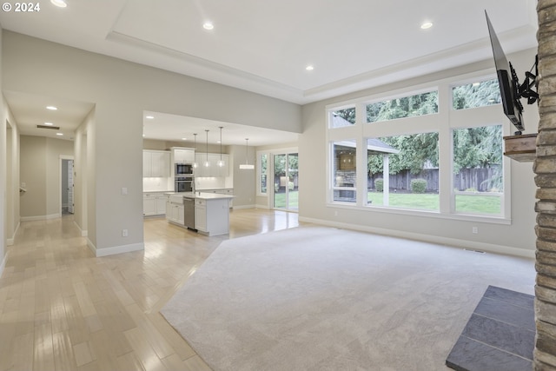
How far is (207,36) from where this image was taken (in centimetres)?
410

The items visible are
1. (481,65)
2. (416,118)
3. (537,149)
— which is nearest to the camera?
(537,149)

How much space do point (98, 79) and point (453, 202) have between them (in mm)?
6709

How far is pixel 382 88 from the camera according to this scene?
6.21m

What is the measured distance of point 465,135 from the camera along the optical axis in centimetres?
520

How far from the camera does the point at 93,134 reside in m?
4.64

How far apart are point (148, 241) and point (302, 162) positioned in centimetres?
446

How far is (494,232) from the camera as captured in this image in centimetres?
482

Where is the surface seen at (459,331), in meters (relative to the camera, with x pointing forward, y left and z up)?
(2.32, -1.53, -1.23)

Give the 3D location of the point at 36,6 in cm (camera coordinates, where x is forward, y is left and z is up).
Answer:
(321, 282, 209)

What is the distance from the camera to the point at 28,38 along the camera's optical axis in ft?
12.7

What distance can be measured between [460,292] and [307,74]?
467 cm

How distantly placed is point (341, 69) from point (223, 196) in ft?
12.5

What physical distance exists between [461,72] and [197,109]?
5100 millimetres

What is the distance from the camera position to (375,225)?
6395mm

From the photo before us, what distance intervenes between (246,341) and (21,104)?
536cm

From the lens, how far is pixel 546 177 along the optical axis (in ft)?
4.96

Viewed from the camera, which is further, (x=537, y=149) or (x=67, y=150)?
(x=67, y=150)

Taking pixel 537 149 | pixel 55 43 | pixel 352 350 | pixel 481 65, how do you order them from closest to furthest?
pixel 537 149, pixel 352 350, pixel 55 43, pixel 481 65

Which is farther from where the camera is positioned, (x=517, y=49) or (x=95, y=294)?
(x=517, y=49)

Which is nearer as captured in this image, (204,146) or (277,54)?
(277,54)

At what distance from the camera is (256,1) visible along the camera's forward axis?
3307 mm

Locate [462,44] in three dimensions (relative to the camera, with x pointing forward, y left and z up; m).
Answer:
(4.52, -3.03, 2.31)
